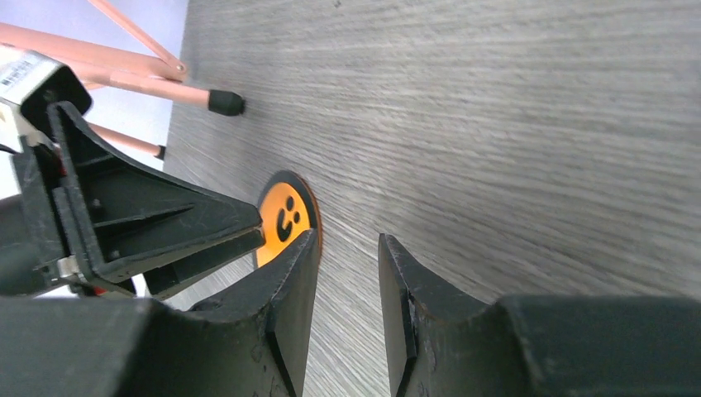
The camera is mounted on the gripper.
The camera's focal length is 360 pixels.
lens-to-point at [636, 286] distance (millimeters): 102
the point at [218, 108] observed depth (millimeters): 282
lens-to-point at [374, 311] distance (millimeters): 176
